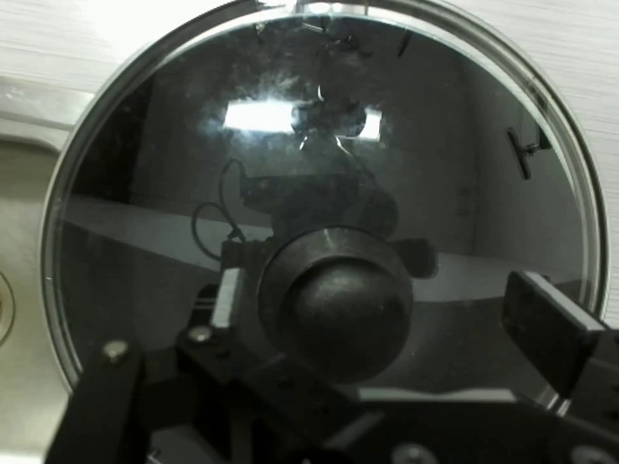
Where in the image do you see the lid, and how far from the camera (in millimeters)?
(438, 161), 216 millimeters

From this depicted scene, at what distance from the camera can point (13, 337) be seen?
1.587ft

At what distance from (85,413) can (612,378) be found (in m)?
0.103

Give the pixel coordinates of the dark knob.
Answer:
(347, 316)

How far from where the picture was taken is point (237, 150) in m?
0.207

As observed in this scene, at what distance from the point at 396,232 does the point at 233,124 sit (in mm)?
87

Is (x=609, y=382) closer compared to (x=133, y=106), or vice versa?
(x=609, y=382)

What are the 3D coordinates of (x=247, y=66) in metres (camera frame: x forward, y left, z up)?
(0.199, 0.027, 0.070)

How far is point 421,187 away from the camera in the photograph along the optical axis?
216 mm

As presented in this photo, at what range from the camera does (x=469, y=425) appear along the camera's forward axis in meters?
0.092

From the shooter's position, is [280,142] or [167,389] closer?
[167,389]

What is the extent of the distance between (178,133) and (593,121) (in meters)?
0.279

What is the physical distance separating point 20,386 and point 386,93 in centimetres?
49.2

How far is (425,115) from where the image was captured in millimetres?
212

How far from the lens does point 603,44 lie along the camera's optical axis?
0.322m

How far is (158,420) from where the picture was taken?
11.0 cm

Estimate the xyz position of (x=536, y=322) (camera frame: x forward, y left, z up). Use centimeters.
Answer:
(14.5, -6.7, -2.7)

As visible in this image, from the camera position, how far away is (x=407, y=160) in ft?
0.701

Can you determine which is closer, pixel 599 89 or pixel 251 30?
pixel 251 30
